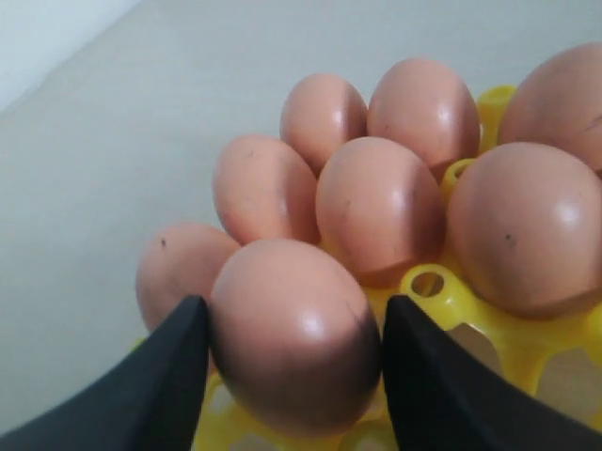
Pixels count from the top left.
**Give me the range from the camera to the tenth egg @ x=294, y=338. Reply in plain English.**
The camera is 97 millimeters from the tenth egg @ x=294, y=338.

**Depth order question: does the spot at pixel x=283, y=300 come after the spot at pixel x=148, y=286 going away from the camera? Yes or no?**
No.

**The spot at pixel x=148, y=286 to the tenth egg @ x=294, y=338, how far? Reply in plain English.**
Looks like 72 millimeters.

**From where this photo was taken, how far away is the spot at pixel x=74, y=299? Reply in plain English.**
About 280 millimeters.

